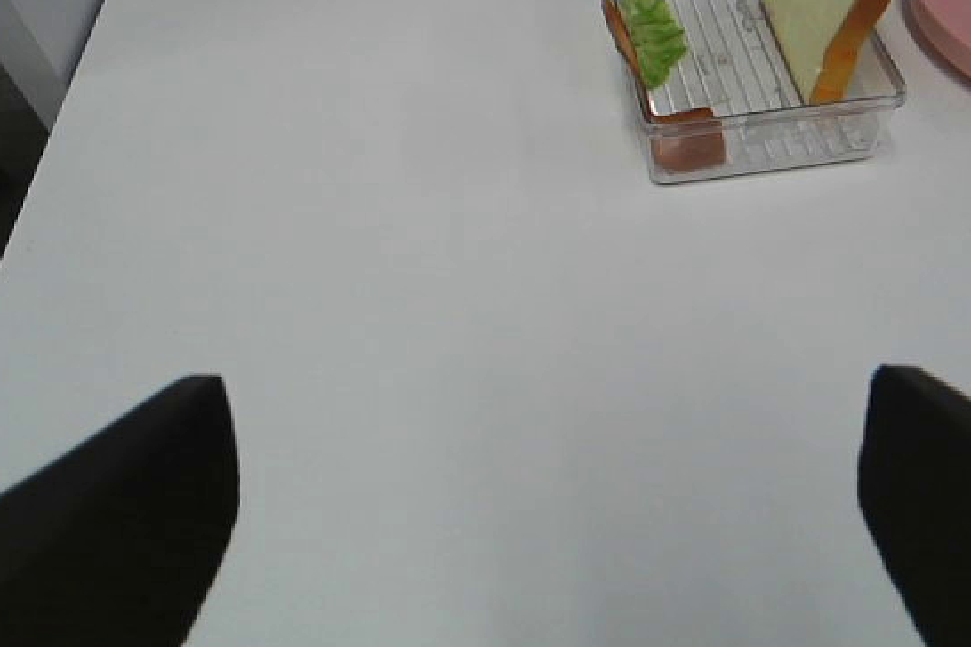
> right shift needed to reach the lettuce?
yes
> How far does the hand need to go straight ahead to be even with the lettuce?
40.2 cm
